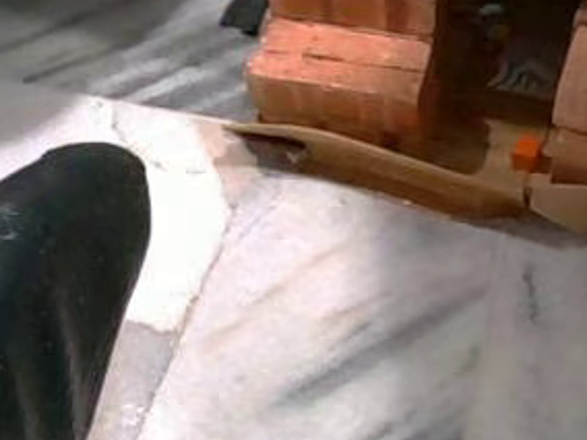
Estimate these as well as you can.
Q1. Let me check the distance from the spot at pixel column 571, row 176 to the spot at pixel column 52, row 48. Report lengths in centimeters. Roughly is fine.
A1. 76 centimetres.

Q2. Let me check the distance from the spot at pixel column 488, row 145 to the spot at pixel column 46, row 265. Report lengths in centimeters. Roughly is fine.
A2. 95 centimetres.

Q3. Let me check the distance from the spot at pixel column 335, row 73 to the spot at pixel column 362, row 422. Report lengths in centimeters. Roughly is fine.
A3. 37 centimetres.

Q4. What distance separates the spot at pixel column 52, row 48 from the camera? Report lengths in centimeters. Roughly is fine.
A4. 123 centimetres.

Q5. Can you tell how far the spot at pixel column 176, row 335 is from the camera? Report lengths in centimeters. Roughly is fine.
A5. 93 centimetres.

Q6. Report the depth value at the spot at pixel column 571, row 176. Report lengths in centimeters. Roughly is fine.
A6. 87 centimetres.

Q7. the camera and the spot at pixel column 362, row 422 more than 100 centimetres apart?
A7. No.

